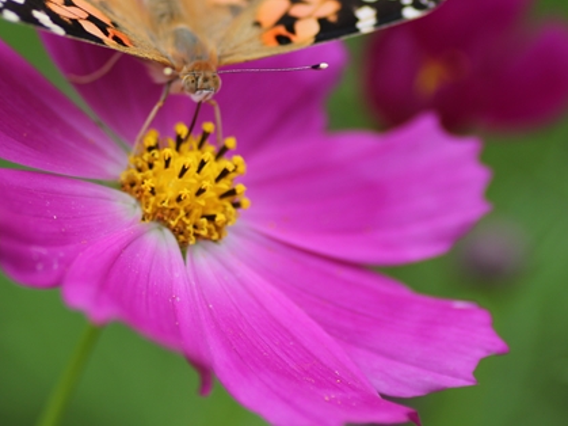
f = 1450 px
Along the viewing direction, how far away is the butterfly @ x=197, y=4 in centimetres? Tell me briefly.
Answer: The butterfly @ x=197, y=4 is at a depth of 18.2 cm.
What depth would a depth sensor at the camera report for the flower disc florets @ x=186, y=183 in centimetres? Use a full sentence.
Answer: The flower disc florets @ x=186, y=183 lie at roughly 16.6 cm from the camera.
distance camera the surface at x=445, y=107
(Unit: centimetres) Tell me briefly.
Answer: The camera depth at the surface at x=445, y=107 is 20.4 cm.
